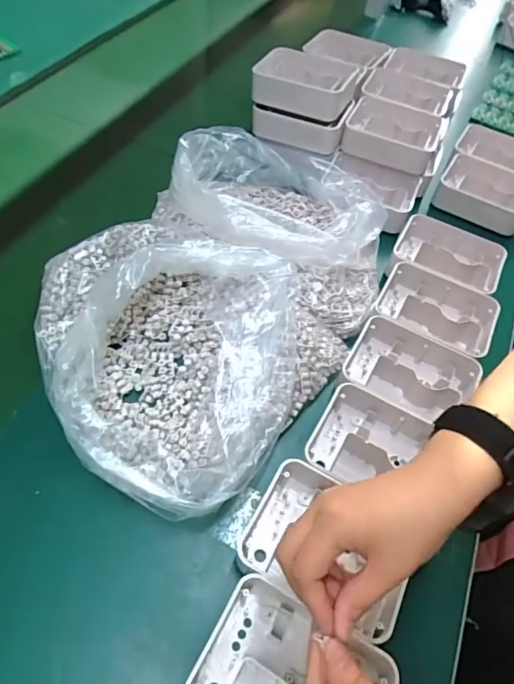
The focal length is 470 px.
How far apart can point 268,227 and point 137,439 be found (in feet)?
0.870

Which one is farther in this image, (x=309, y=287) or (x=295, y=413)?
(x=309, y=287)

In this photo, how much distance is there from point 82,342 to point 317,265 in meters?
0.265

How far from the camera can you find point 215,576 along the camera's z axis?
1.272ft

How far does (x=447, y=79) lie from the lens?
75.7 cm

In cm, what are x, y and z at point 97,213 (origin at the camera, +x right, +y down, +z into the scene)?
(-22.8, -18.3, 66.5)

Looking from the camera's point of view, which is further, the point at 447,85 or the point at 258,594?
the point at 447,85

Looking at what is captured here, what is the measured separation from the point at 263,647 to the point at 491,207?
0.610 metres

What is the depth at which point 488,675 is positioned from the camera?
36.9 centimetres

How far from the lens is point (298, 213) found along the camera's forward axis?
2.081 feet

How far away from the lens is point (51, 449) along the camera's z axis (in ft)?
1.389

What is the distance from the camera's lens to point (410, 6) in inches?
42.30

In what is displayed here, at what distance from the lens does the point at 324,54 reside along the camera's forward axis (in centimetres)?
72.6

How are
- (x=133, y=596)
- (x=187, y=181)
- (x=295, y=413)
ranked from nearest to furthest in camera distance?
(x=133, y=596), (x=295, y=413), (x=187, y=181)

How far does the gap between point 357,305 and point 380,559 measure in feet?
1.071

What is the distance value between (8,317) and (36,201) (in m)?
0.158

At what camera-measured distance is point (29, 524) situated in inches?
15.58

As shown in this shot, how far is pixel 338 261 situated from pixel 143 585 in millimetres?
368

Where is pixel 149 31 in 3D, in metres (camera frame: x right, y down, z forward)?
(-0.258, -0.742, 1.123)

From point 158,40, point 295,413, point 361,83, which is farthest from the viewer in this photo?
point 158,40

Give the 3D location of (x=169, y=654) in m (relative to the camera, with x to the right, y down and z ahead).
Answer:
(-0.067, 0.238, 0.353)

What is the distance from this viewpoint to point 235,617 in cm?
36.7

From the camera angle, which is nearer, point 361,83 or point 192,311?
point 192,311
